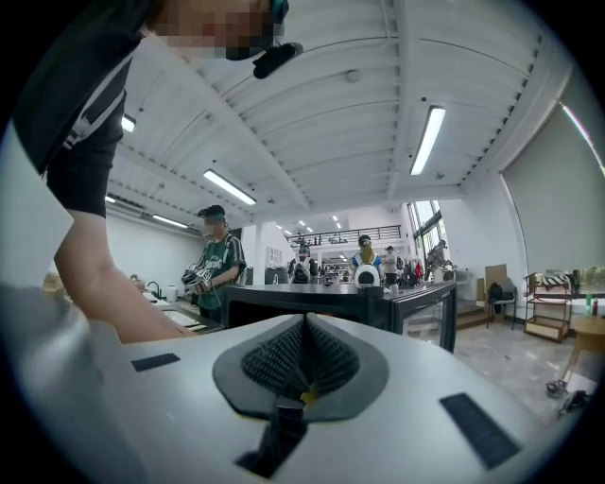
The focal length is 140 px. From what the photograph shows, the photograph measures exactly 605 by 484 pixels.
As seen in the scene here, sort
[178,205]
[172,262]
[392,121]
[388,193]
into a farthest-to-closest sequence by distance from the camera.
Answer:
[172,262] > [178,205] > [388,193] > [392,121]

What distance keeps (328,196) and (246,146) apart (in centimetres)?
212.6

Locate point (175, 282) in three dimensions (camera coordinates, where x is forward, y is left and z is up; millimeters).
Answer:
(3971, 4618, -1443)

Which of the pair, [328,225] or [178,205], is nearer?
[178,205]

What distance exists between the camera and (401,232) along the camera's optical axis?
4996mm

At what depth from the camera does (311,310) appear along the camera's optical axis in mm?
244

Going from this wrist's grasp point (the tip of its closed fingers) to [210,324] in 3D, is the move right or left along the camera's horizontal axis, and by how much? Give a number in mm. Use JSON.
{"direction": "left", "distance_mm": 604}

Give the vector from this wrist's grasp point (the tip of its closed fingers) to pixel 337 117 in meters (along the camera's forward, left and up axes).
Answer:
(1.346, -0.416, 1.629)

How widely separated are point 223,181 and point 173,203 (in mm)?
2606

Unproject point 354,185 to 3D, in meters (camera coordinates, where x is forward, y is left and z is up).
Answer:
(2.899, -1.093, 1.222)

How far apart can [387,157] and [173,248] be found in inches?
257.72

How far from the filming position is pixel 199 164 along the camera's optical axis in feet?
6.833

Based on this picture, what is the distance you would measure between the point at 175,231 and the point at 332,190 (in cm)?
537.5

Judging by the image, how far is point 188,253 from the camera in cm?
448.5

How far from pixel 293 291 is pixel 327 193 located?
10.705 feet

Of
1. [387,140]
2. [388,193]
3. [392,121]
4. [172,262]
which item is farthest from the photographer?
[172,262]

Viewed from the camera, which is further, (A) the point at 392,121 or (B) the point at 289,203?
(B) the point at 289,203

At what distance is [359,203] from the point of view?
3259 mm

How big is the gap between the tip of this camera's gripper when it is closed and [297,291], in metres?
0.177

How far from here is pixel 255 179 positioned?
8.736ft

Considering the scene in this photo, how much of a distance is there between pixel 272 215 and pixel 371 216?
3688 mm

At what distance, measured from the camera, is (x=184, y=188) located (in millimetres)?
2548

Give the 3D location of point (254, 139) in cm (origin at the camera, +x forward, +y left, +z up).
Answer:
(167.8, 69.4, 142.5)

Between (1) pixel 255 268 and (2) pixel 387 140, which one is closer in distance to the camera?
(2) pixel 387 140

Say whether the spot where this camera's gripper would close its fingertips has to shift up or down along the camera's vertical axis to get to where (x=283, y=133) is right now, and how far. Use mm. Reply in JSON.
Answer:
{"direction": "up", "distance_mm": 1557}

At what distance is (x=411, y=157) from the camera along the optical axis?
6.295ft

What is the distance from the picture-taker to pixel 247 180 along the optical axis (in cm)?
265.9
